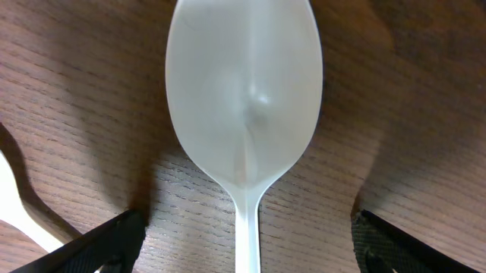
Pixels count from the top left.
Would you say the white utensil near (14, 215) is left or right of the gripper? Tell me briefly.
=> To reach the white utensil near (14, 215), the hand has to go left.
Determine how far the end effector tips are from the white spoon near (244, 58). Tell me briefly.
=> Right now, the white spoon near (244, 58) is 6.3 cm from the gripper tips.
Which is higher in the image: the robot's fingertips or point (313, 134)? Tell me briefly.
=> Point (313, 134) is higher in the image.
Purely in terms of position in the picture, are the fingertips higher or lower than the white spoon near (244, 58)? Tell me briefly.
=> The fingertips are lower in the picture.
